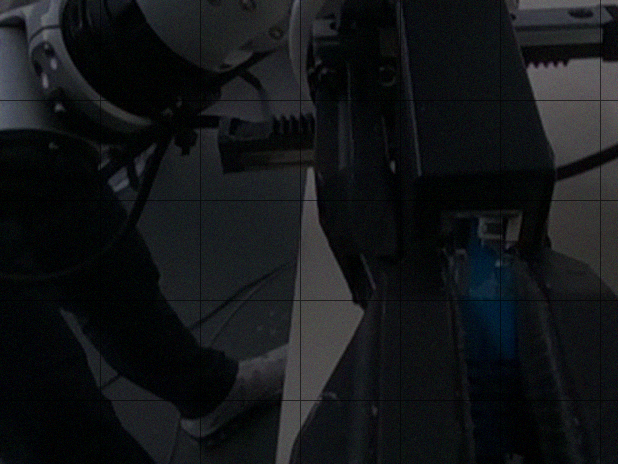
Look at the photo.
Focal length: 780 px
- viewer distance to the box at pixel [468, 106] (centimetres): 10.8
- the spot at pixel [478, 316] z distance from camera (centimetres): 8.1
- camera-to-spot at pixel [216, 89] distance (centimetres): 31.4
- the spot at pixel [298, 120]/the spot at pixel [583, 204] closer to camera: spot at pixel [298, 120]
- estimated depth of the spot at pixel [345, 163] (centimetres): 14.8
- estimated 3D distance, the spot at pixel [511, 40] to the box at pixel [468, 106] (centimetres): 1.9
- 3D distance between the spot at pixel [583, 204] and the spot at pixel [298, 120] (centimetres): 14.4
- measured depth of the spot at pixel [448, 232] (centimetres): 10.3
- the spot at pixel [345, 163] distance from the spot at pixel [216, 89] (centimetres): 17.7
